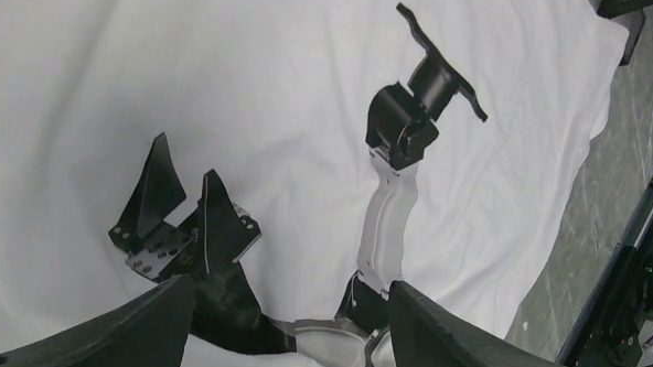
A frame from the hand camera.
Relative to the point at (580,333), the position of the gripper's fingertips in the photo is higher.
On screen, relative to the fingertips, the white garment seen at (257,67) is higher.
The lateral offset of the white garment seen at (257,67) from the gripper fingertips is 2.3 cm to the left.
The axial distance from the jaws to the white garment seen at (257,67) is 14.3 cm.
